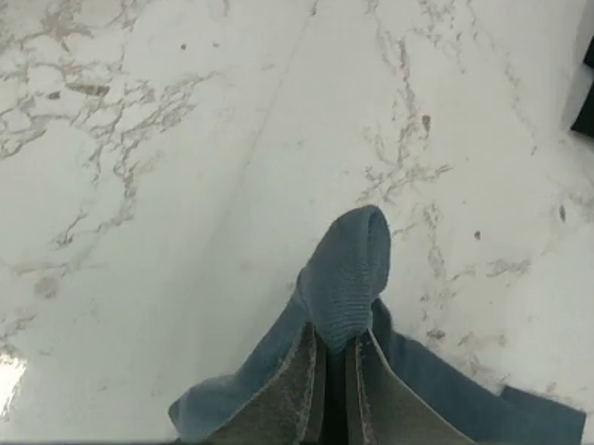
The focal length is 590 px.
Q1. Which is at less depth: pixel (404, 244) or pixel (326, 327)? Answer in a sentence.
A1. Pretty sure it's pixel (326, 327).

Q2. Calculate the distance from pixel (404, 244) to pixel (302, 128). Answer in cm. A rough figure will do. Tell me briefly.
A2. About 11 centimetres.

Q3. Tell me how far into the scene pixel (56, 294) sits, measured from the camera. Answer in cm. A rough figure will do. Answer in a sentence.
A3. The depth is 35 centimetres.

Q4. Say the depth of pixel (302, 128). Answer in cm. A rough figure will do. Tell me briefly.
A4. 42 centimetres, roughly.

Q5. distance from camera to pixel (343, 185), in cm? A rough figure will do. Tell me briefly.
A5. 41 centimetres, roughly.

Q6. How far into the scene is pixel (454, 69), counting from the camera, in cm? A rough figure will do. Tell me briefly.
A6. Close to 47 centimetres.

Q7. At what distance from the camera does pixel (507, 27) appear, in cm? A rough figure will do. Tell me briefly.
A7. Estimated at 50 centimetres.

